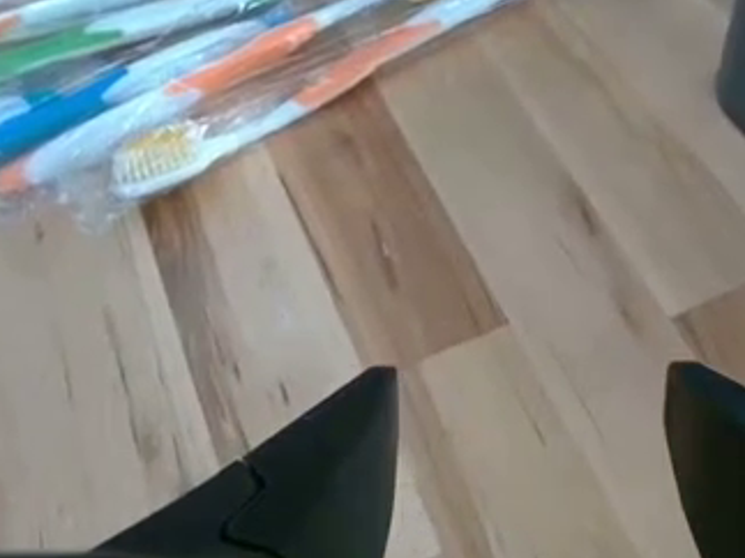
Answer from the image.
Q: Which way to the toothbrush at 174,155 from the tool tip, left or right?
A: left
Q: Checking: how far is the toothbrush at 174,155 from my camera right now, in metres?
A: 0.240
